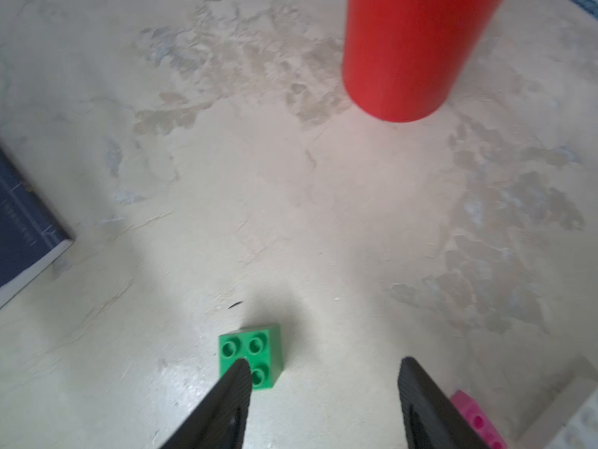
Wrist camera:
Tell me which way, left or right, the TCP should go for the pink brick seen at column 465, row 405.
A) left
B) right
B) right

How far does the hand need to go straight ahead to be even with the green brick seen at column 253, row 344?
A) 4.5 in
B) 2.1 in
B) 2.1 in

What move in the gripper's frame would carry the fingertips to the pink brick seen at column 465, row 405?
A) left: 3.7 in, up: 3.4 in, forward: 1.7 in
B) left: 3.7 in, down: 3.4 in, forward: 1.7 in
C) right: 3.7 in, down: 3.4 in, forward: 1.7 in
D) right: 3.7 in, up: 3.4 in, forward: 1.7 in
C) right: 3.7 in, down: 3.4 in, forward: 1.7 in

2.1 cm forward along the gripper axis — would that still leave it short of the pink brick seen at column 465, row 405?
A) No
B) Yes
B) Yes

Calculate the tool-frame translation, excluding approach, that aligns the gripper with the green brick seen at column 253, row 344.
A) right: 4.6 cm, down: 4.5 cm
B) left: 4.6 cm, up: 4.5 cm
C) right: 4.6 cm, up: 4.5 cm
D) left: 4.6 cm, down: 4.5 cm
D) left: 4.6 cm, down: 4.5 cm

